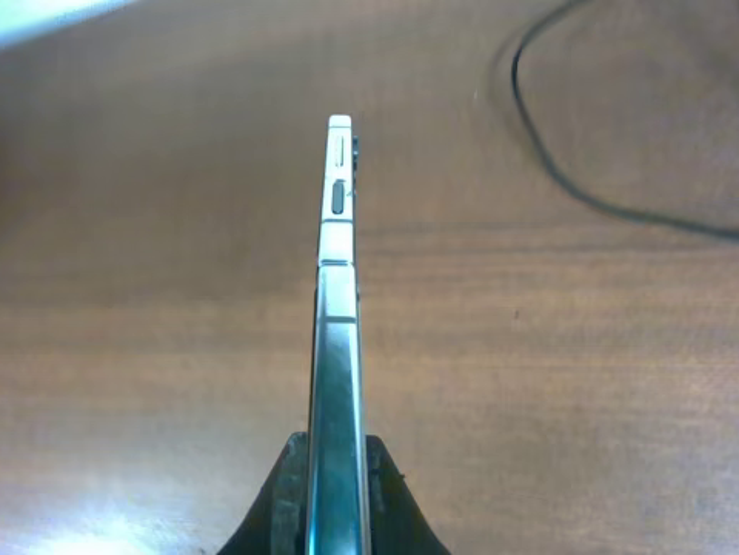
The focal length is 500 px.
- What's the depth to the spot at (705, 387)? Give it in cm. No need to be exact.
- The depth is 32 centimeters.
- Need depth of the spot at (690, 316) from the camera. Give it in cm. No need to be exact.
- The camera is 33 centimeters from the spot at (690, 316).
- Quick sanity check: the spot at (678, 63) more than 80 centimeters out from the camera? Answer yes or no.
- no
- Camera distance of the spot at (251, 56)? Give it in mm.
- Roughly 540 millimeters.
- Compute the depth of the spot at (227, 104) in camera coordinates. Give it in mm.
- Somewhere near 532 millimeters.
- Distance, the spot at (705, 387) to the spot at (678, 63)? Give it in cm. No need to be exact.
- The distance is about 24 centimeters.
